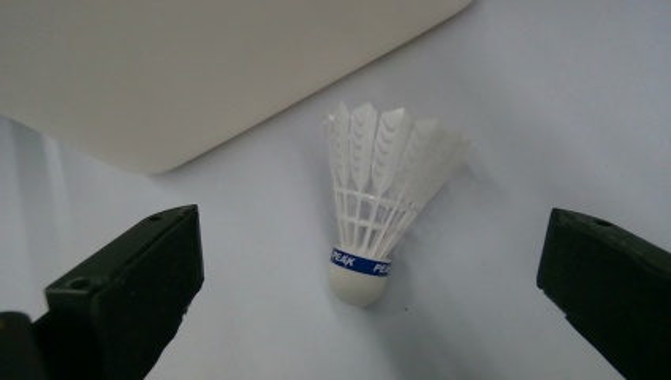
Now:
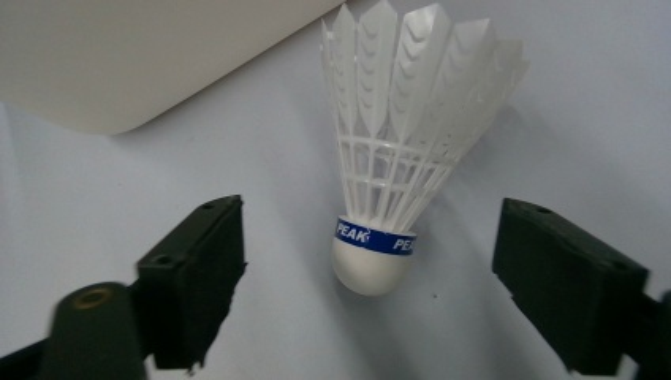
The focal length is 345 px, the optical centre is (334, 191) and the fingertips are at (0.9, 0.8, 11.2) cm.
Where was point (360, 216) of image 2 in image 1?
[350, 246]
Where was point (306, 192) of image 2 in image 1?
[307, 226]
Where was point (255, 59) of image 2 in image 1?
[269, 118]
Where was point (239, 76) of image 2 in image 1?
[256, 131]
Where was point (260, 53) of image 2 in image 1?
[274, 115]
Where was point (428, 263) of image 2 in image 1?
[400, 283]
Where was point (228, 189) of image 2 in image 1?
[244, 222]
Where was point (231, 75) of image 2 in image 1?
[250, 129]
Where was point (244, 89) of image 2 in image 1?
[259, 141]
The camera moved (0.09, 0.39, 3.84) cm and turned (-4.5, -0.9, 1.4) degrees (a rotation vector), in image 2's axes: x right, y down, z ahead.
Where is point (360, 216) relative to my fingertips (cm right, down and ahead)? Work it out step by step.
Match in image 1: (350, 246)
Lens distortion: small
Without the rotation = (350, 246) rotated by (4.5, 0.9, -1.4) degrees = (356, 218)
Disparity in x = 356 - 360 = -4 px, too small to triangulate
Depth by eye ≈ 10.7 cm
Right of the camera = (x - centre x) × depth / focal length = (360 - 334) × 10.7 / 345 = 0.8 cm
Down from the camera = (y - centre y) × depth / focal length = (216 - 191) × 10.7 / 345 = 0.8 cm
Offset = (right, down, depth) - fingertips = (0.8, 0.8, 10.7) - (0.9, 0.8, 11.2) = (-0.1, 0.0, -0.5) cm
If I closed now, would that point be between the fingertips? yes
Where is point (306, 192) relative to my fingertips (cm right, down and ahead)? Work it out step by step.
Match in image 1: (307, 226)
Lens distortion: small
Without the rotation = (307, 226) rotated by (4.5, 0.9, -1.4) degrees = (313, 199)
Disparity in x = 313 - 306 = 7 px, too small to triangulate
Depth by eye ≈ 13.6 cm
Right of the camera = (x - centre x) × depth / focal length = (306 - 334) × 13.6 / 345 = -1.1 cm
Down from the camera = (y - centre y) × depth / focal length = (192 - 191) × 13.6 / 345 = 0.0 cm
Offset = (right, down, depth) - fingertips = (-1.1, 0.0, 13.6) - (0.9, 0.8, 11.2) = (-2.0, -0.8, 2.4) cm
If I closed now, would that point be between the fingertips? no
